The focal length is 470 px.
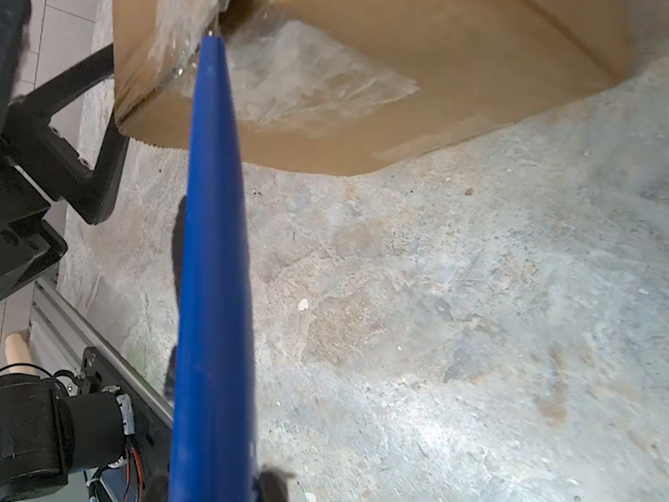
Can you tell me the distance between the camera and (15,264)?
0.140 m

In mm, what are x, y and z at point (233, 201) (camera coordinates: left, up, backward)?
(18, 8, -78)

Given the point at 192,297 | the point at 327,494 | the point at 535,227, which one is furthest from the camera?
the point at 327,494

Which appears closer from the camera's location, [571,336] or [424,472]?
[571,336]

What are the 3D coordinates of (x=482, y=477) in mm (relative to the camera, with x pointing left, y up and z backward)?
(-63, -97, -246)

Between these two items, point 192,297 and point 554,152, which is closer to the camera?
point 192,297

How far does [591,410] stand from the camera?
0.735 feet

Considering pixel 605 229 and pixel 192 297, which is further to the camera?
pixel 605 229

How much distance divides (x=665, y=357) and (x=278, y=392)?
19.7cm

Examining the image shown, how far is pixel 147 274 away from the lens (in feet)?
1.399

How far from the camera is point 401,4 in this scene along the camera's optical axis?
111 mm

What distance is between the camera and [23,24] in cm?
9.3

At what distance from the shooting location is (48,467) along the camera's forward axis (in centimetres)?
33.3

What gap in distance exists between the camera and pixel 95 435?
1.251 feet

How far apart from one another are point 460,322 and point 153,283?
0.281m

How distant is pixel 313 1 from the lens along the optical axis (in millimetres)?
103

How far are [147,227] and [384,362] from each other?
26.9cm

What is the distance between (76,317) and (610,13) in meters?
0.534

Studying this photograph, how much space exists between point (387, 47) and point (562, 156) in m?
0.128

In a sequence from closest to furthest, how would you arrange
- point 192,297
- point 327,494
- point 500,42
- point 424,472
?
1. point 192,297
2. point 500,42
3. point 424,472
4. point 327,494

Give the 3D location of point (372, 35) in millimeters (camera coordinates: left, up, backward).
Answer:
(-8, 51, -124)

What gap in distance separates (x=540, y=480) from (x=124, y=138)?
0.743 ft

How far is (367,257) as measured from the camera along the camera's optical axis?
0.938ft
